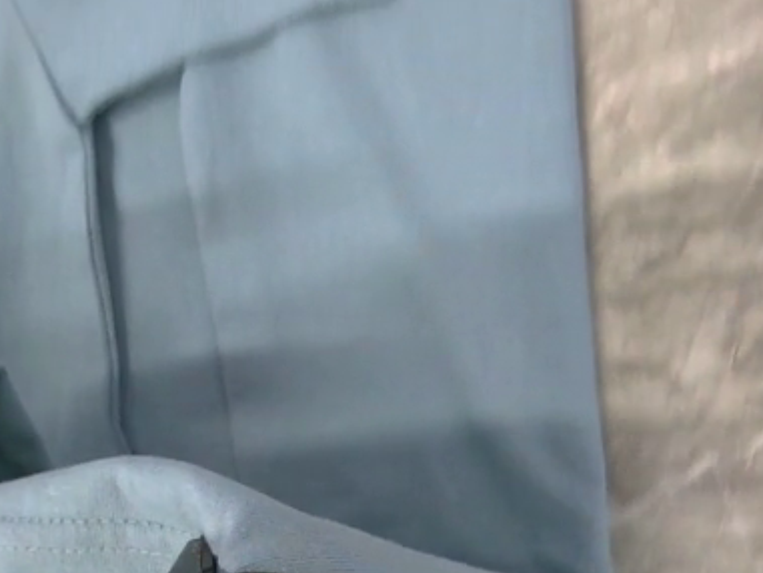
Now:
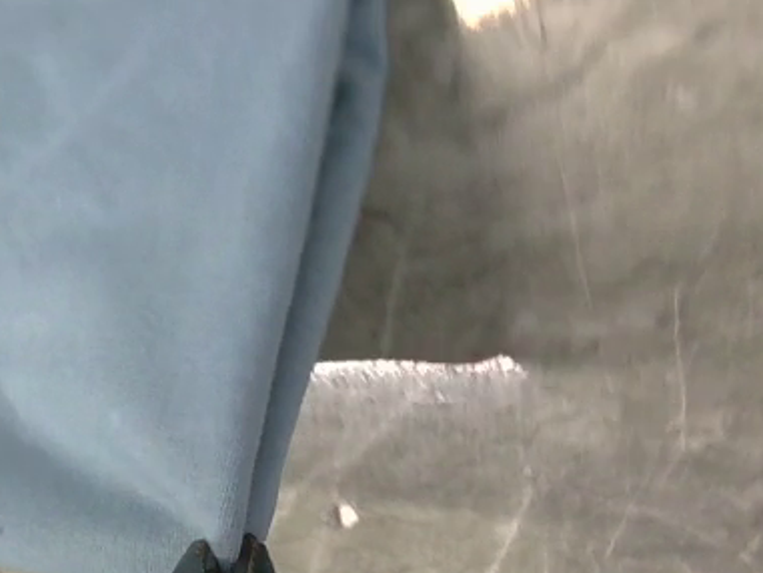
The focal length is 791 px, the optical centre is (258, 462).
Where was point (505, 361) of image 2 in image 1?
out of view
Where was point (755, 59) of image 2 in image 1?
out of view
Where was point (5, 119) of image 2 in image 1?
out of view
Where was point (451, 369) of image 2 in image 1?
out of view
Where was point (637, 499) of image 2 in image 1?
out of view
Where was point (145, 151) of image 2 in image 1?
out of view
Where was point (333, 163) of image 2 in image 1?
out of view
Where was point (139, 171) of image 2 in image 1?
out of view
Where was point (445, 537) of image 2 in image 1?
out of view
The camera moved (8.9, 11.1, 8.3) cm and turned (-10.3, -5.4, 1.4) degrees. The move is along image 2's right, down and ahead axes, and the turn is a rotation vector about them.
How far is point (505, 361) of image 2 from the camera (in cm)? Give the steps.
Same point in image 1: out of view, so can't triangulate
Estimated depth ≈ 20.0 cm
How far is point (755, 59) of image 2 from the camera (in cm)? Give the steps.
Same point in image 1: out of view, so can't triangulate
Estimated depth ≈ 15.3 cm
